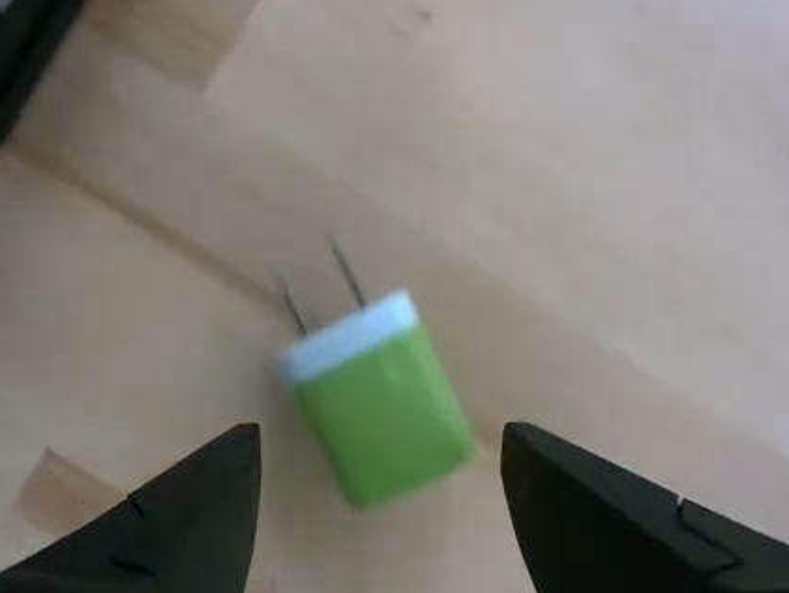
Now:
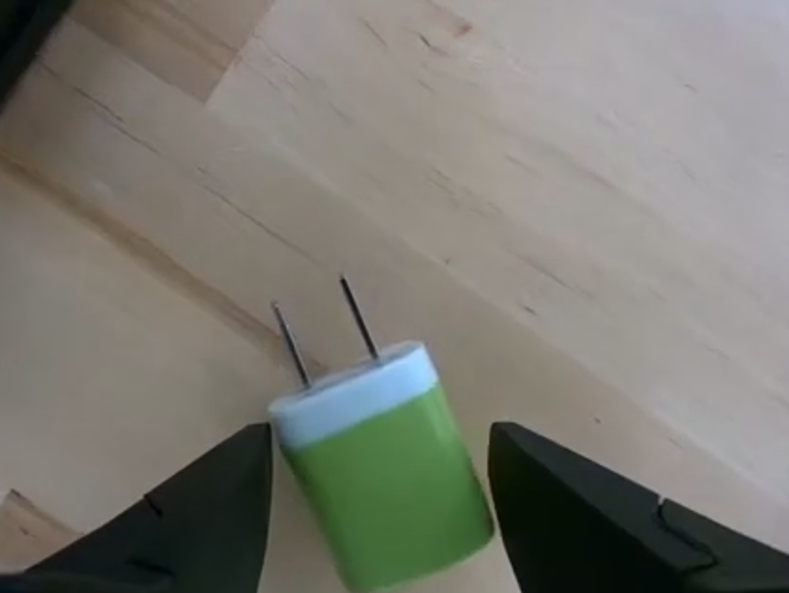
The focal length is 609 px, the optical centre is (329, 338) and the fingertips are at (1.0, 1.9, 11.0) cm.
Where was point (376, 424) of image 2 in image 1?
[366, 359]
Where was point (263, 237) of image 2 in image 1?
[260, 208]
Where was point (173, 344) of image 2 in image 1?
[183, 308]
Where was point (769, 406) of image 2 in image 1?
[732, 348]
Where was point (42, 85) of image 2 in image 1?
[58, 84]
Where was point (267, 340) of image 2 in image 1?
[266, 299]
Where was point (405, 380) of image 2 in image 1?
[391, 321]
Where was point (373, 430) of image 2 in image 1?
[364, 365]
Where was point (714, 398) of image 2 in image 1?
[679, 340]
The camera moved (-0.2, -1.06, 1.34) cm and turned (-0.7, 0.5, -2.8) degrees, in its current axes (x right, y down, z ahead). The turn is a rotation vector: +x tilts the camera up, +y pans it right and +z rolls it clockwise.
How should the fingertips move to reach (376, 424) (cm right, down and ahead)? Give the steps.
Match in image 1: (366, 359)
Lens distortion: small
Without the rotation = (366, 359) rotated by (0.7, -0.5, 2.8) degrees = (360, 353)
Disparity in y = 353 − 424 = -71 px
Pixels from centre = 353 − 338 = 15 px
Depth = (focal length × move down − pixels from centre × move ahead) ÷ disparity = (609 × (-1.06) − 15 × 1.34) ÷ (-71) = (-645.54 − 20.1) ÷ (-71) = -665.64 ÷ (-71) = 9.4 cm
Right of the camera = (x − centre x) × depth ÷ focal length = (376 − 329) × 9.4 ÷ 609 = 0.7 cm
Down from the camera = (y − centre y) × depth ÷ focal length = (424 − 338) × 9.4 ÷ 609 = 1.3 cm
From the fingertips = (right, down, depth) − fingertips = (0.7, 1.3, 9.4) − (1.0, 1.9, 11.0) = (-0.3, -0.6, -1.6) cm
Between the fingers? maybe
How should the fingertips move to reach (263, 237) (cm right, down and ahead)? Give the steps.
Match in image 1: (260, 208)
Lens distortion: small
Without the rotation = (260, 208) rotated by (0.7, -0.5, 2.8) degrees = (261, 197)
Disparity in y = 197 − 237 = -40 px
Pixels from centre = 197 − 338 = -141 px
Depth = (focal length × move down − pixels from centre × move ahead) ÷ disparity = (609 × (-1.06) − (-141) × 1.34) ÷ (-40) = (-645.54 − (-188.94)) ÷ (-40) = -456.6 ÷ (-40) = 11.4 cm
Right of the camera = (x − centre x) × depth ÷ focal length = (263 − 329) × 11.4 ÷ 609 = -1.2 cm
Down from the camera = (y − centre y) × depth ÷ focal length = (237 − 338) × 11.4 ÷ 609 = -1.9 cm
From the fingertips = (right, down, depth) − fingertips = (-1.2, -1.9, 11.4) − (1.0, 1.9, 11.0) = (-2.2, -3.8, 0.4) cm
Between the fingers? no
